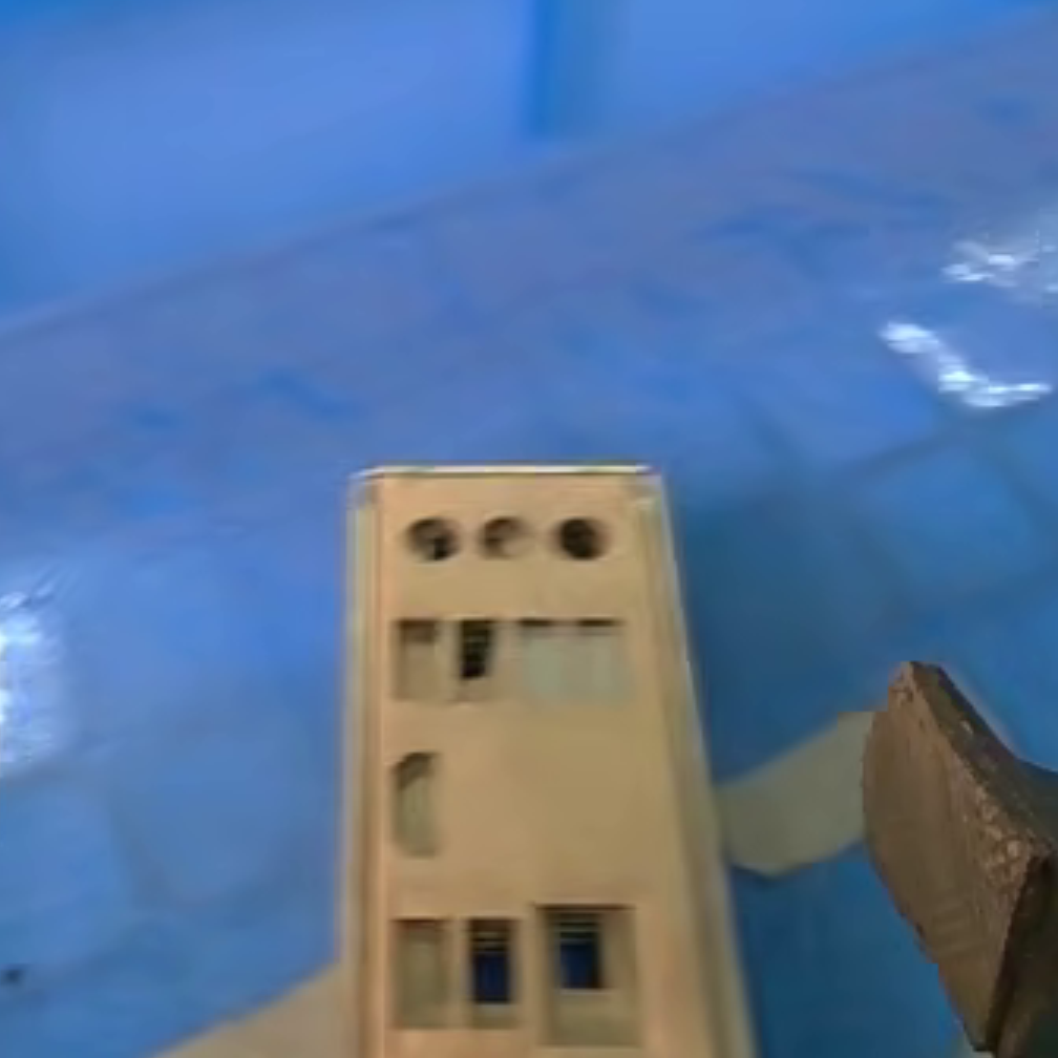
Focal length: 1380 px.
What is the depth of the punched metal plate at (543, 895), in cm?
19.6
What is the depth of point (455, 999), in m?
0.183
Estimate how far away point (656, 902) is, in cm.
19.0
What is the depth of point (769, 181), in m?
0.317
